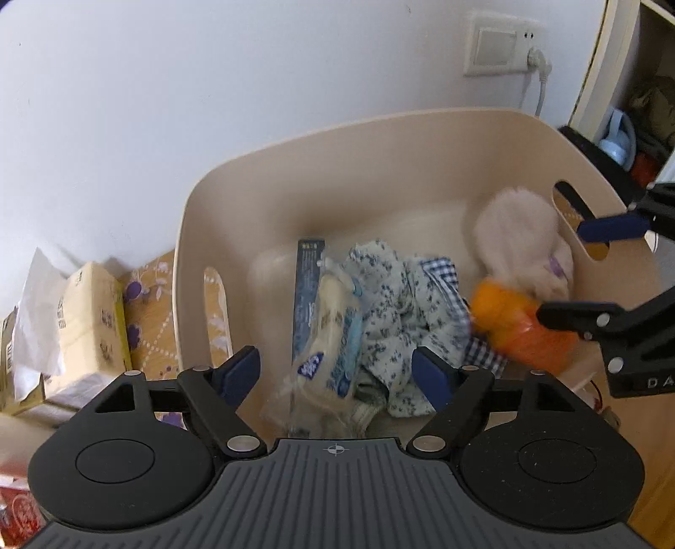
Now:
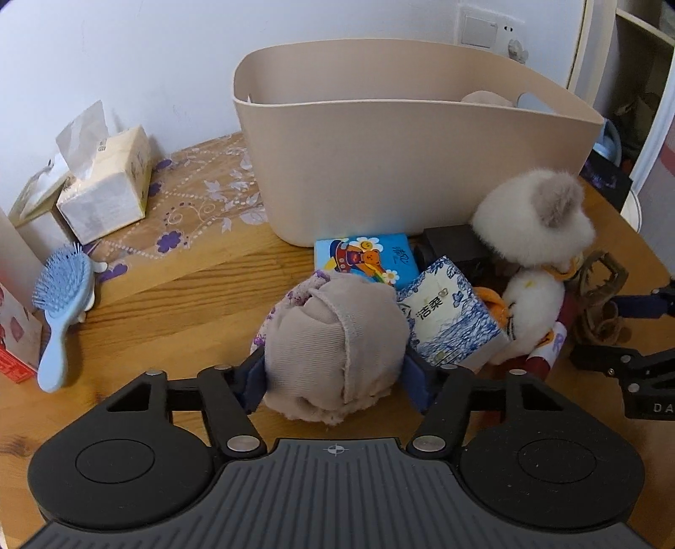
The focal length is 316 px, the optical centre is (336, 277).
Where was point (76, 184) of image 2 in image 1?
[54, 378]
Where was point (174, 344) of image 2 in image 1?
hidden
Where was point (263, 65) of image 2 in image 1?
[214, 198]
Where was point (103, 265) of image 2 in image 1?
hidden
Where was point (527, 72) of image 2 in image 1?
[574, 155]
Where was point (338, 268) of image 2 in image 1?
hidden
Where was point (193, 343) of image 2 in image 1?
hidden
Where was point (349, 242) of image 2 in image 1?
hidden
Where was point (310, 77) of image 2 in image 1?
[283, 191]
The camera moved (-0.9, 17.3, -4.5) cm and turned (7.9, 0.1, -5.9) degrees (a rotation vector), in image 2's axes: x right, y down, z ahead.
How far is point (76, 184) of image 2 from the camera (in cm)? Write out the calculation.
Same point in image 1: (54, 378)
Lens distortion: too large to triangulate
Depth ≈ 21.1 cm
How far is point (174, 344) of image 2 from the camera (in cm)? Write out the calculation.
Same point in image 1: hidden, so can't triangulate
Depth ≈ 18.9 cm
